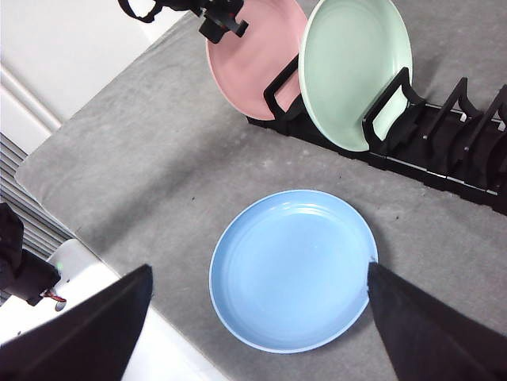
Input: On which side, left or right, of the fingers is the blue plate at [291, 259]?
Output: right
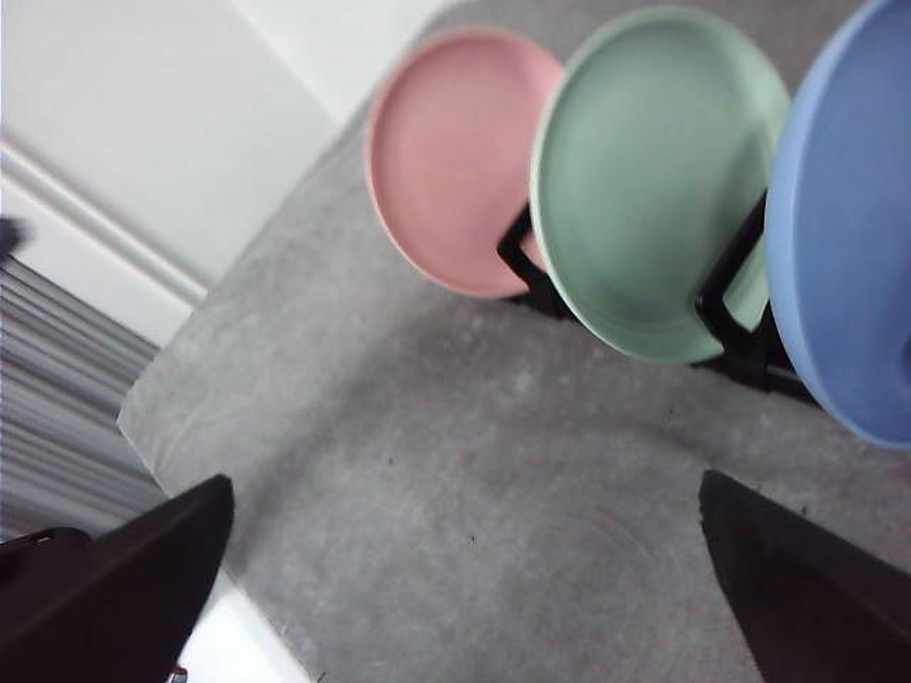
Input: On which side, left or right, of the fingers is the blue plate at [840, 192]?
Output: right
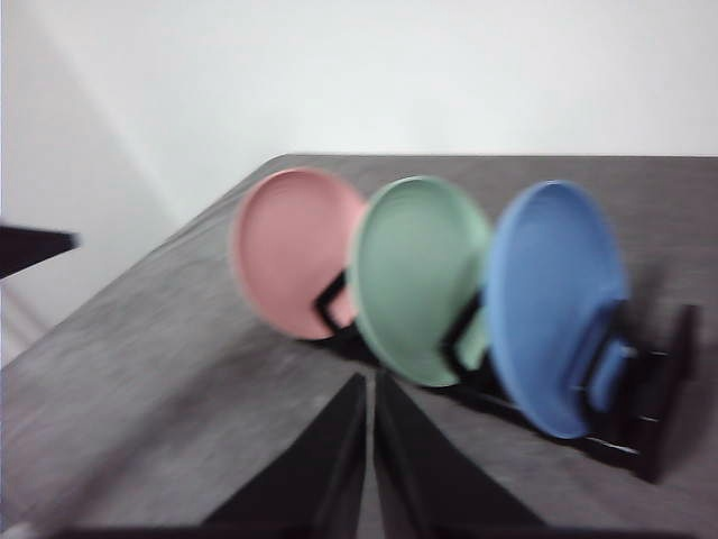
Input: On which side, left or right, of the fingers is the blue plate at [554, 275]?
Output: right
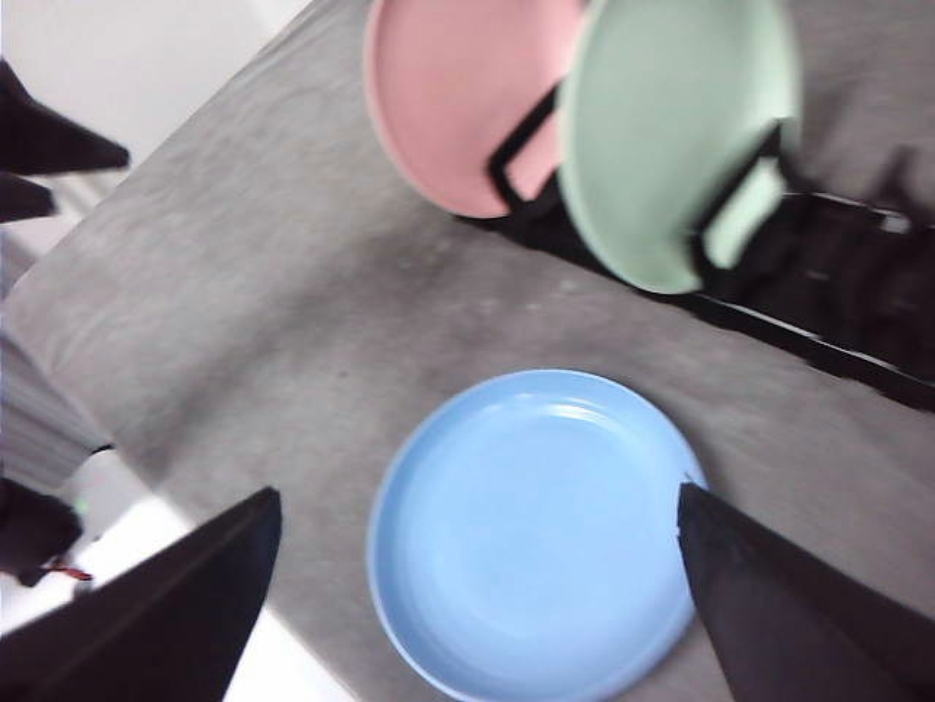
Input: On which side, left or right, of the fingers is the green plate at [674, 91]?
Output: right
